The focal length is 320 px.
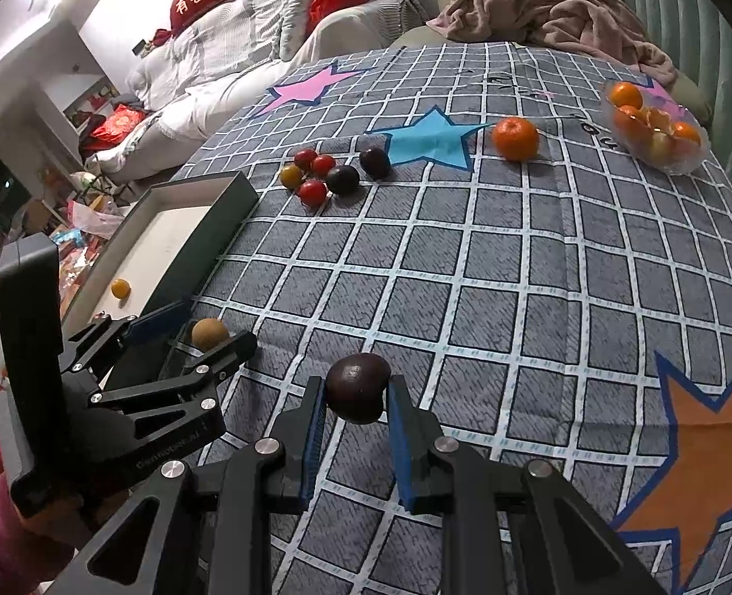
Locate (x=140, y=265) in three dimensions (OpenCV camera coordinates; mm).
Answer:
(-261, -40, 296)

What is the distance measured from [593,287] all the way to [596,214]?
0.064 metres

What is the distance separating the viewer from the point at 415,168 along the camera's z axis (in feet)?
0.796

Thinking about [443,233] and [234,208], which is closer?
[443,233]

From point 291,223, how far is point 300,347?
112mm

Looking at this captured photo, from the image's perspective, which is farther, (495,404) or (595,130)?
(595,130)

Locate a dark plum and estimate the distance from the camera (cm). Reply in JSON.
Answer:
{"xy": [358, 394], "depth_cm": 11.0}

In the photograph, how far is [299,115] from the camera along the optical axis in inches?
15.01

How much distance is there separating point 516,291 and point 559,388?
0.196 feet

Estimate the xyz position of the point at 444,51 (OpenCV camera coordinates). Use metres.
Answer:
(0.139, -0.424, 0.408)

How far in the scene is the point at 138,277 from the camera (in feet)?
0.929

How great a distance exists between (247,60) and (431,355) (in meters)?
1.929

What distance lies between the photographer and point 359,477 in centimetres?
13.5

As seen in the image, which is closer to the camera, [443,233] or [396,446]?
[396,446]

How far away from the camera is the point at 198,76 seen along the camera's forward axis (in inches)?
58.26

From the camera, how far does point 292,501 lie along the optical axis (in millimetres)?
59

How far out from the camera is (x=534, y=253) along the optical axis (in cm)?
17.1

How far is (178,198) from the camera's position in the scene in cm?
33.4

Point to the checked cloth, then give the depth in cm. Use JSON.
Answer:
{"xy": [515, 291], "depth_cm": 16.3}
